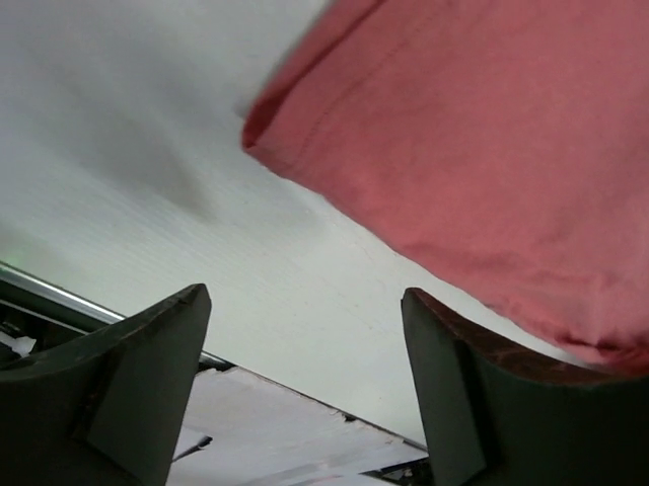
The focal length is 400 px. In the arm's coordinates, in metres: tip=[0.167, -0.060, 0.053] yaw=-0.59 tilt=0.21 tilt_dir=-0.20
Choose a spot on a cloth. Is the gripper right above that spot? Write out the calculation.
Cloth: pixel (477, 129)
Where the gripper would land: (288, 221)
Gap right in the image ≈ 0.075 m
Gap up in the image ≈ 0.041 m
Image right, in the arm's axes = (cos(yaw), sin(yaw)) = (cos(-0.59), sin(-0.59)) = (0.831, -0.556)
Image up, in the arm's axes = (-sin(yaw), cos(yaw)) = (0.556, 0.831)
Move = gap right * image right + gap up * image up = 0.075 * (0.831, -0.556) + 0.041 * (0.556, 0.831) = (0.085, -0.008) m
Target = tip + move = (0.167, -0.060) + (0.085, -0.008) = (0.252, -0.068) m
Distance to move = sqrt(0.085^2 + (-0.008)^2) = 0.085 m
Lined up (within 0.02 m)? 0.085 >= 0.02, so no
